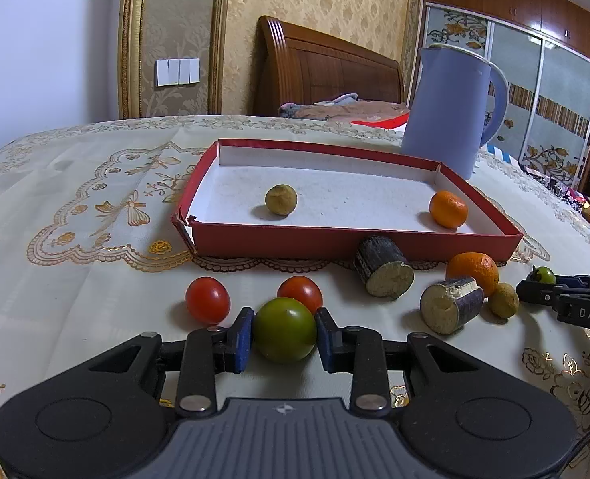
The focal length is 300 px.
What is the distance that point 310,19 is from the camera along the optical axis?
4.132ft

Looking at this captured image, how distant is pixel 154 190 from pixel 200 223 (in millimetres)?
138

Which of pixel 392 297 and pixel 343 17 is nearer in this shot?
pixel 392 297

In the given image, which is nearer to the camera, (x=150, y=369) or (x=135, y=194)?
(x=150, y=369)

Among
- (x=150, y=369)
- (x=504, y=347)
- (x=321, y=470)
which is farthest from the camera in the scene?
(x=504, y=347)

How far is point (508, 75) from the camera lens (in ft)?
7.732

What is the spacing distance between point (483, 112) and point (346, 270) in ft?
1.444

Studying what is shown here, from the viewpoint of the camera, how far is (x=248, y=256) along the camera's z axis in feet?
0.698

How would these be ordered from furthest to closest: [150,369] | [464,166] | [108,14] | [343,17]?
[343,17] → [108,14] → [464,166] → [150,369]

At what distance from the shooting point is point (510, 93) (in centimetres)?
243.8

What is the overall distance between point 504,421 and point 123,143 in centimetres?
53.4

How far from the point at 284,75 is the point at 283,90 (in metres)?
0.067

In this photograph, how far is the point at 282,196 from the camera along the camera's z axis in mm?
259

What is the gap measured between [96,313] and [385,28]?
8.682 feet

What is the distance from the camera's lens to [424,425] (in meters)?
0.050

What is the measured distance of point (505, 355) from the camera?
6.25 inches

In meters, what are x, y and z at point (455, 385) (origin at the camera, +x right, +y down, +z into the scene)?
(0.041, 0.037, 0.062)

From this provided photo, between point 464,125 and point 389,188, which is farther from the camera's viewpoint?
point 464,125

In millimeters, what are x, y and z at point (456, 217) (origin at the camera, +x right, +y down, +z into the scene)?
(168, -23, 280)

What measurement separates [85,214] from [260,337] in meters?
0.227

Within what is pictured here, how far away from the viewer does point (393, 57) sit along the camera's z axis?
2.224 metres

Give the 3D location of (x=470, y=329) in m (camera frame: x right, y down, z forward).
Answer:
(0.124, 0.063, 0.180)

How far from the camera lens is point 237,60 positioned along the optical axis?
1045 millimetres
